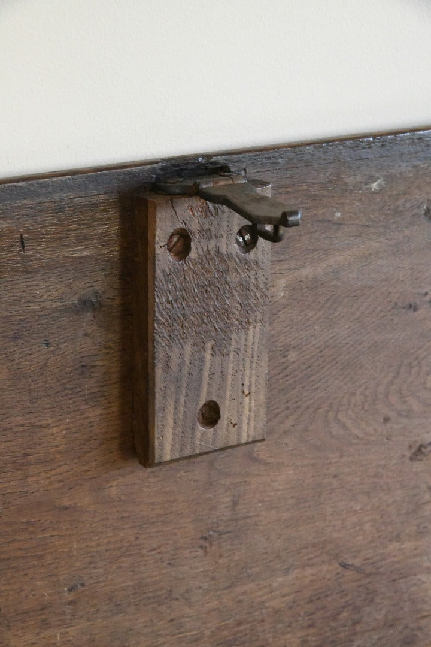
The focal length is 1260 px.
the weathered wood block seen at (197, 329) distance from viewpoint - 733 millimeters
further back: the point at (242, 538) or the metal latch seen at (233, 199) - The point at (242, 538)
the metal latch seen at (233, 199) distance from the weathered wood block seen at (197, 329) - 95 millimeters
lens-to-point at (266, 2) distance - 730 millimeters
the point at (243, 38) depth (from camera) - 728 millimeters
